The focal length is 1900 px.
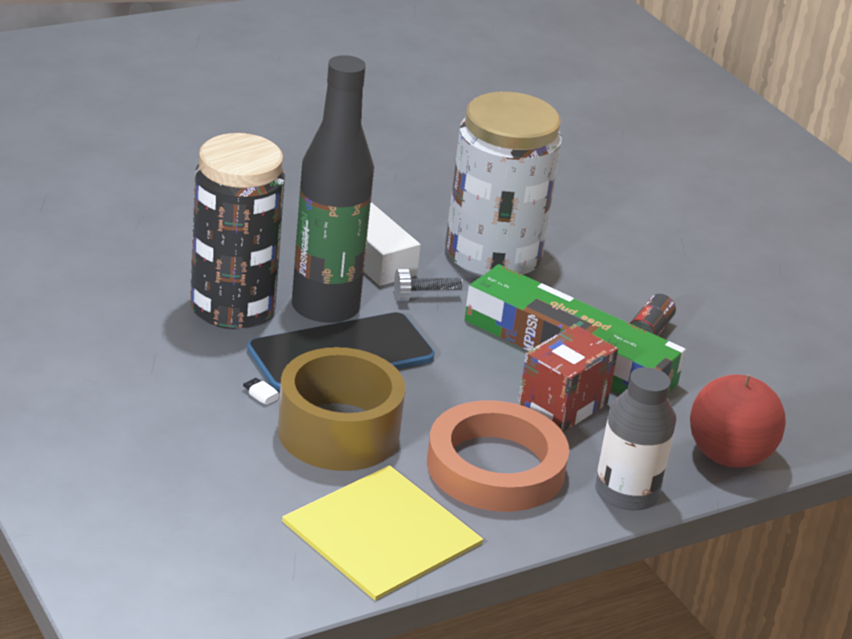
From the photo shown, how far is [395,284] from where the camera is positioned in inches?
65.65

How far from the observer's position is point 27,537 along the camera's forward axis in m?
1.36

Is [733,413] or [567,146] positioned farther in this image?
[567,146]

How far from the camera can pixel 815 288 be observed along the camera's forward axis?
1755 mm

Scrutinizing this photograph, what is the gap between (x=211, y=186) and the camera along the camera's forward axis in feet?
5.02

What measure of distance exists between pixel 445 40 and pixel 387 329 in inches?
23.27

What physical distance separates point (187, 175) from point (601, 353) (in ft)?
1.60

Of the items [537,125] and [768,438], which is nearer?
[768,438]

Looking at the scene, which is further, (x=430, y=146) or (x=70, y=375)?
(x=430, y=146)

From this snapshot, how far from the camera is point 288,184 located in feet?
5.95

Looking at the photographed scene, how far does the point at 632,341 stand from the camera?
1.58 meters

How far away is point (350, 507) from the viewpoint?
142.0 cm

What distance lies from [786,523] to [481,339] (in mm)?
702

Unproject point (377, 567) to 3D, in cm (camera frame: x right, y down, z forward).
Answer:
(-3.5, 17.8, 136.7)

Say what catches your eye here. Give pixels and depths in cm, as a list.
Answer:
- box [568,376]: 149.8 cm
- bolt [421,284]: 166.0 cm

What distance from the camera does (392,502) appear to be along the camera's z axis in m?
1.43

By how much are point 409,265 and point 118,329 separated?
269 millimetres

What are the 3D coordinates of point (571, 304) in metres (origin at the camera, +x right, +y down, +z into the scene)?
(0.124, -0.013, 1.620)
